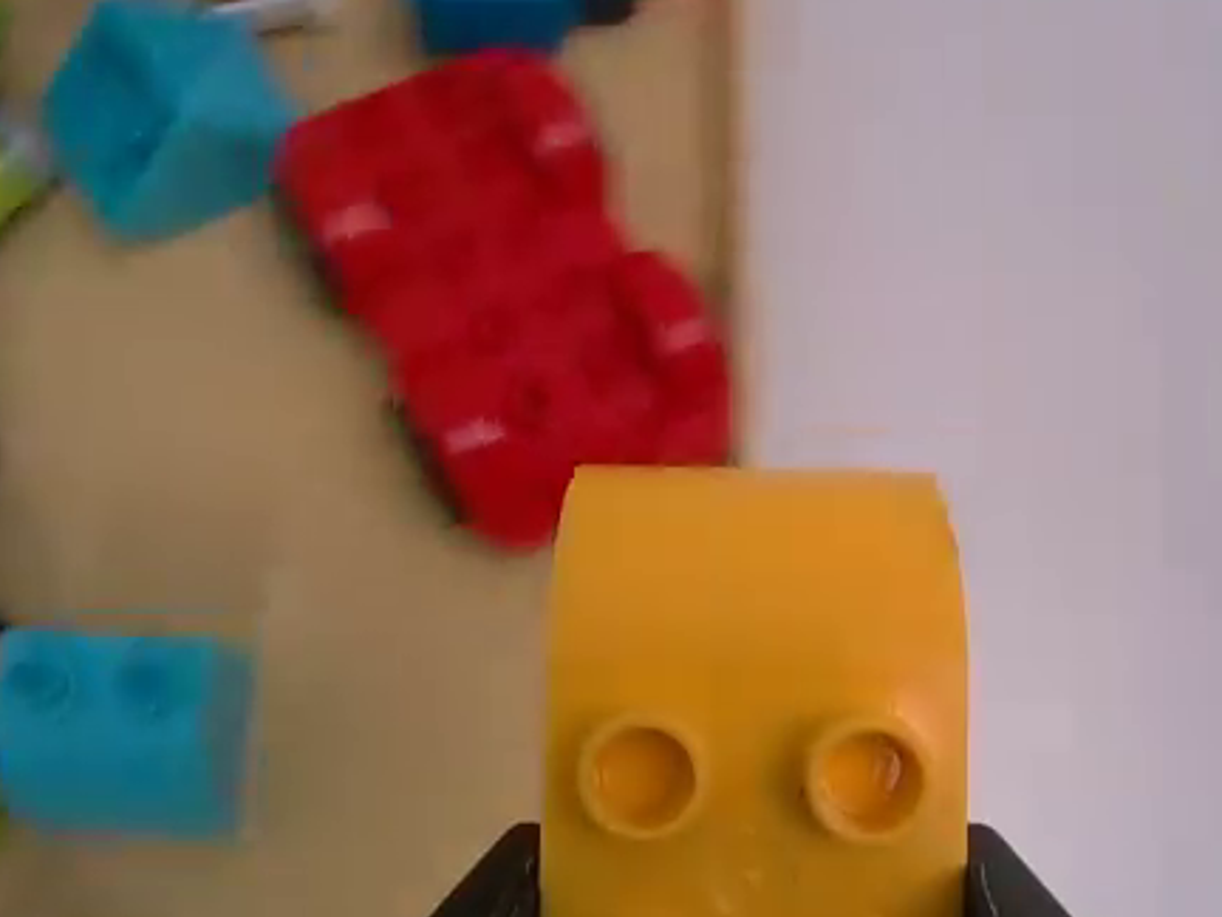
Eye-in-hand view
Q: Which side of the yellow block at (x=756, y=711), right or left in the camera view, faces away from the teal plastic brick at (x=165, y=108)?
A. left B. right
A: B. right
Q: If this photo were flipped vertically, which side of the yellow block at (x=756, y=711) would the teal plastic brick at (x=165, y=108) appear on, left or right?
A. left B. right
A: A. left
